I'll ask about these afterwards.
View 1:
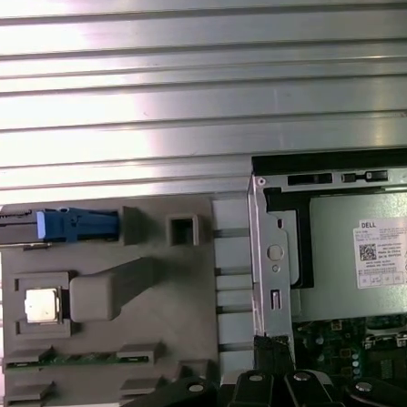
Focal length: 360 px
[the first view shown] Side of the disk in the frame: left.
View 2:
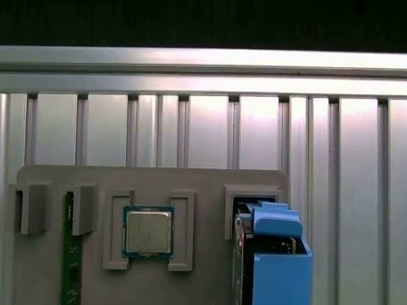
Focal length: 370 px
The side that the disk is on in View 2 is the right.
